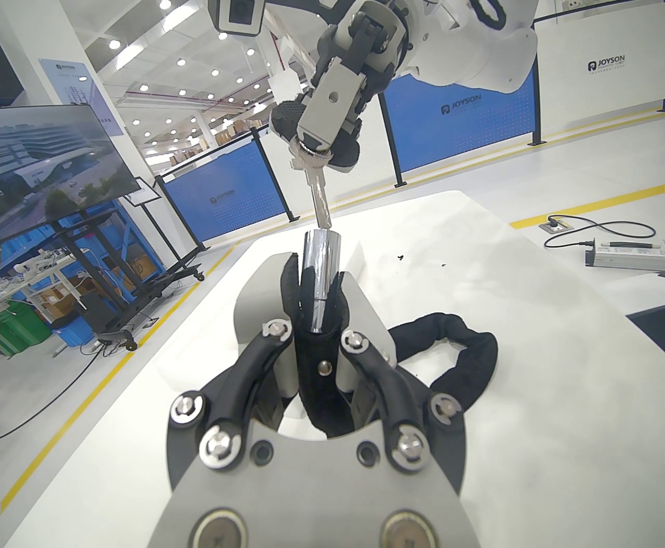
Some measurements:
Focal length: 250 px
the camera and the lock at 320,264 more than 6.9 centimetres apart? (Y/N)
Y.
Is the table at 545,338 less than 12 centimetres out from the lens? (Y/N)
N.
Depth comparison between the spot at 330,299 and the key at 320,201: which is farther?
The key at 320,201.
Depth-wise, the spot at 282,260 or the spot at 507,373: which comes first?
The spot at 282,260.
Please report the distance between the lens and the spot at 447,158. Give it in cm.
277.5 centimetres.
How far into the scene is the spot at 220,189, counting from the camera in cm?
327.3 centimetres.
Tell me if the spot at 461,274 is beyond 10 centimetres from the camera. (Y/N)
Y.
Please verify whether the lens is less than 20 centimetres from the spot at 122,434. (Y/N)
N.
